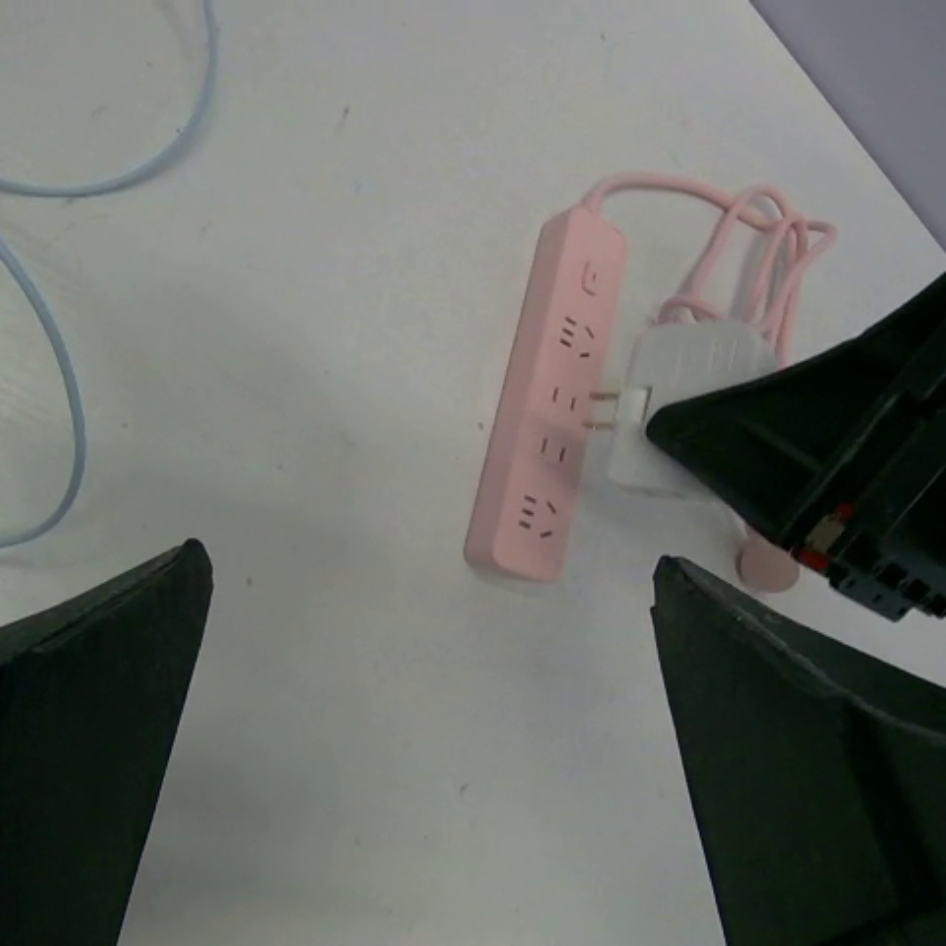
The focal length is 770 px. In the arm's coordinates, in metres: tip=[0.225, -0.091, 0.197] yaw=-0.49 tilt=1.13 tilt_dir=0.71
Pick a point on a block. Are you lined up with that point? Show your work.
Block: at (680, 373)
Where the gripper would land if it went straight down: (152, 567)
Error right in the image ≈ 0.145 m
Error up in the image ≈ 0.073 m
Image right, in the arm's axes = (cos(yaw), sin(yaw)) = (cos(-0.49), sin(-0.49)) = (0.882, -0.471)
Image up, in the arm's axes = (-sin(yaw), cos(yaw)) = (0.471, 0.882)
Move = error right * image right + error up * image up = 0.145 * (0.882, -0.471) + 0.073 * (0.471, 0.882) = (0.162, -0.004) m
Goal = tip + move = (0.225, -0.091) + (0.162, -0.004) = (0.387, -0.095) m
Distance to move = sqrt(0.162^2 + (-0.004)^2) = 0.162 m
Lined up (within 0.02 m)? 0.162 >= 0.02, so no
